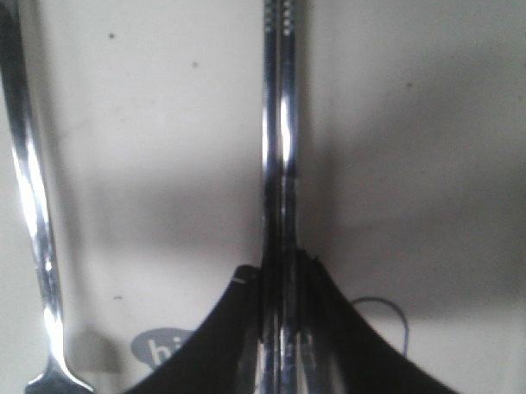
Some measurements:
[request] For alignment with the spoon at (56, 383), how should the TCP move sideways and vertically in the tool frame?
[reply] 6.9 cm left; 3.3 cm down
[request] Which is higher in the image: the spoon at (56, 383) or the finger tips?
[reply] the finger tips
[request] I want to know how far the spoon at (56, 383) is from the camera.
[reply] 13.1 cm
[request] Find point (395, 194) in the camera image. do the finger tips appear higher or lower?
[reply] lower
